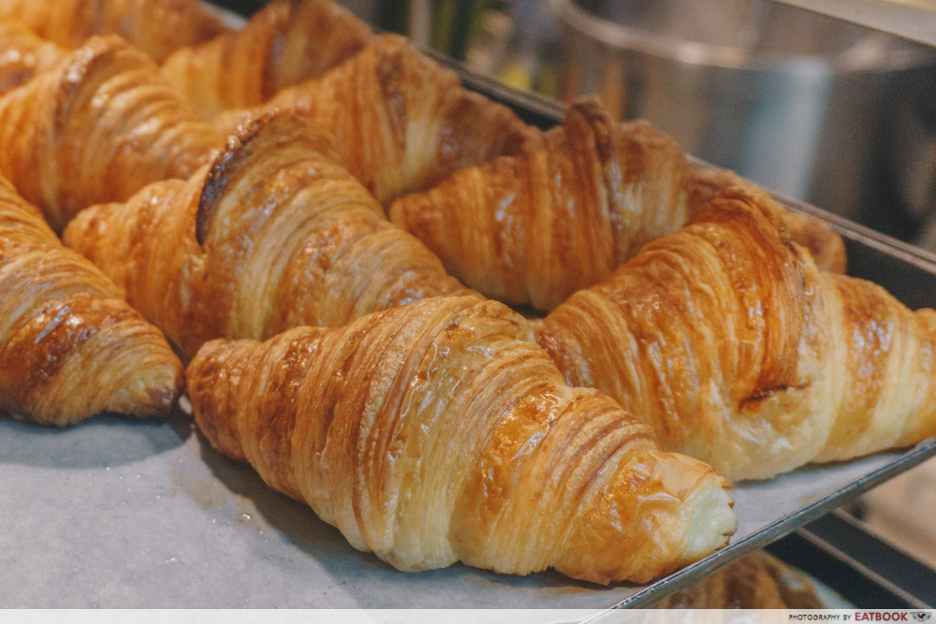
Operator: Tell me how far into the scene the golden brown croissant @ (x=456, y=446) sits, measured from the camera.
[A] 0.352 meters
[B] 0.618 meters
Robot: A
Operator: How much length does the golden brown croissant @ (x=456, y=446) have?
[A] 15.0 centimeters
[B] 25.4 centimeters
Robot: A
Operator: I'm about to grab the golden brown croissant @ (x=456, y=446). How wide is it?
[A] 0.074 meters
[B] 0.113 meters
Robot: A
